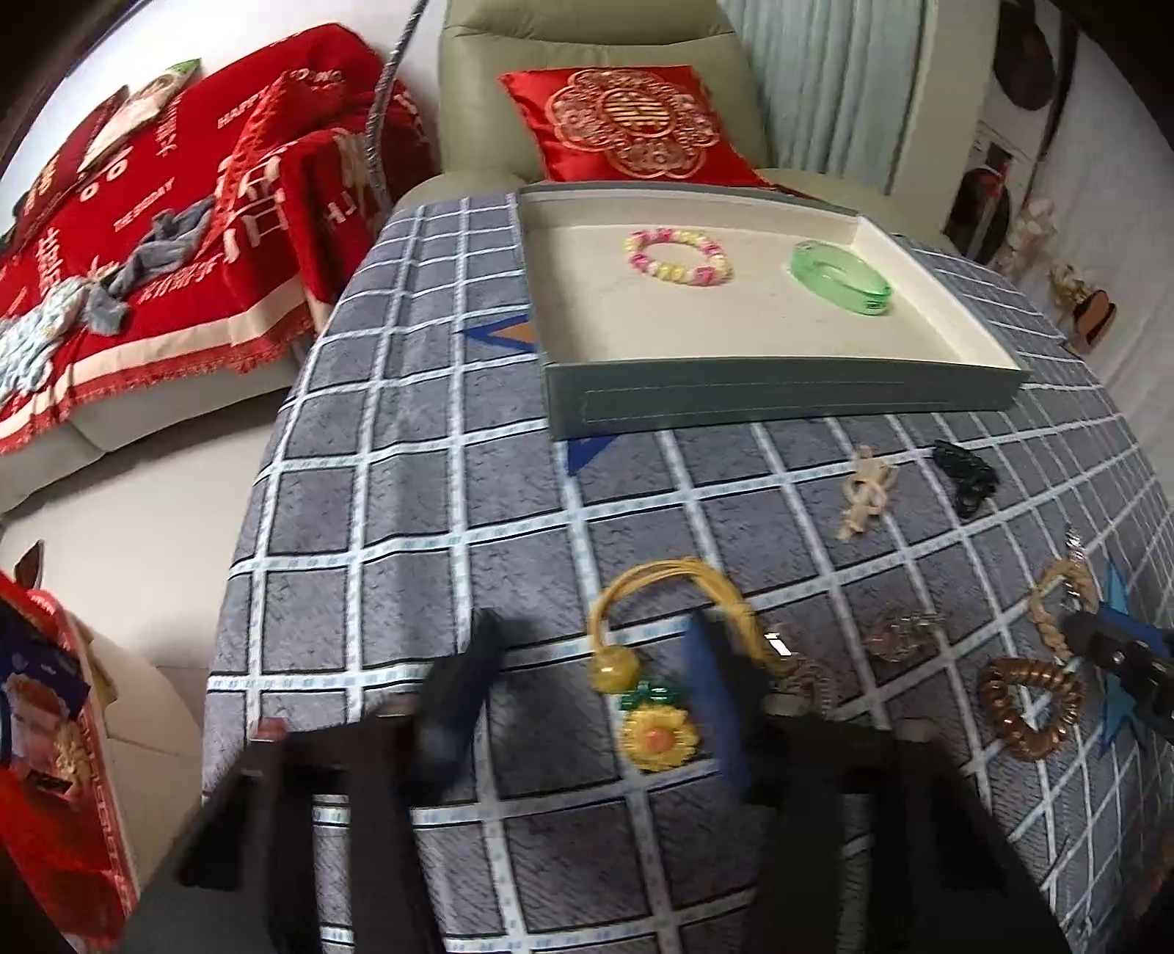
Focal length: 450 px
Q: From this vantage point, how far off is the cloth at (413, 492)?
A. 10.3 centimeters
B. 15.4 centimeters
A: B. 15.4 centimeters
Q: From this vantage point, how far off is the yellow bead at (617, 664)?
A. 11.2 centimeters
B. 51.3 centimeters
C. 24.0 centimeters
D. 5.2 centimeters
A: A. 11.2 centimeters
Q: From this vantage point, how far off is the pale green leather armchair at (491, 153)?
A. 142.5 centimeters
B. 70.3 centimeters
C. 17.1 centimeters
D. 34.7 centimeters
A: B. 70.3 centimeters
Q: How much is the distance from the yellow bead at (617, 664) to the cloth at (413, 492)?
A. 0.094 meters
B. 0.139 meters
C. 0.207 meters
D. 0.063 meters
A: A. 0.094 meters
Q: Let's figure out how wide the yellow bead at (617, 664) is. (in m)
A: 0.013 meters
